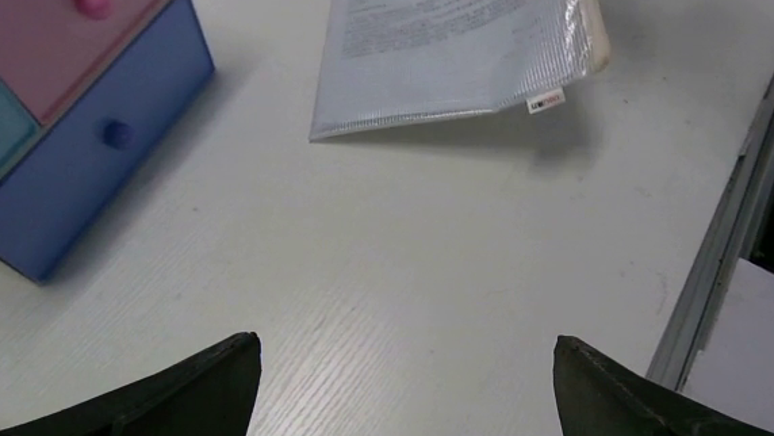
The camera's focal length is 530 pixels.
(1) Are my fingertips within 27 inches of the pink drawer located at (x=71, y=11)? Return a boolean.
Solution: true
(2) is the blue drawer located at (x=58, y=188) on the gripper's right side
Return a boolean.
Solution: false
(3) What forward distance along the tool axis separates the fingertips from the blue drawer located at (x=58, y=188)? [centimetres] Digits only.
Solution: 18.8
